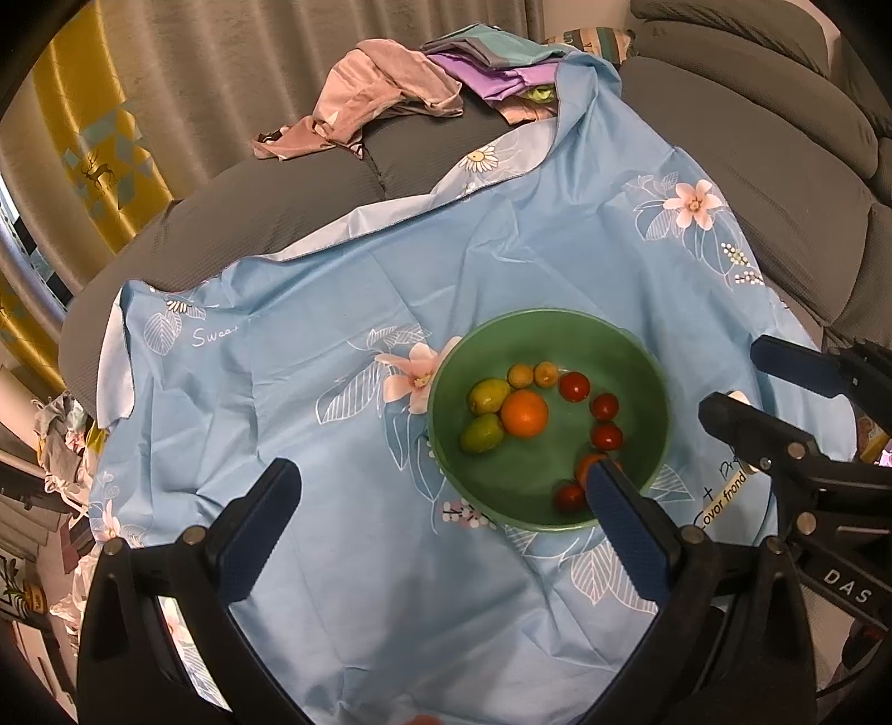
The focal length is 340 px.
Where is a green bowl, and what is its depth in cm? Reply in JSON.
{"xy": [512, 482], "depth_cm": 30.0}
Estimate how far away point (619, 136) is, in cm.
49.9
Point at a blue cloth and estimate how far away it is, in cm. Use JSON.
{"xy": [391, 605], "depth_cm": 25.2}
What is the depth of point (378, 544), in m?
0.288
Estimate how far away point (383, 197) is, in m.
0.544
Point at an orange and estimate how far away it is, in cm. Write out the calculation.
Location: (524, 411)
Opposite edges: (518, 390), (531, 436)
Apparent size = √((531 - 518)² + (436 - 390)²) = 48 px
Physical size ≈ 4.5 cm
Distance from the camera = focal length · physical size / apparent size = 340 · 4.5 / 48 = 31.9 cm
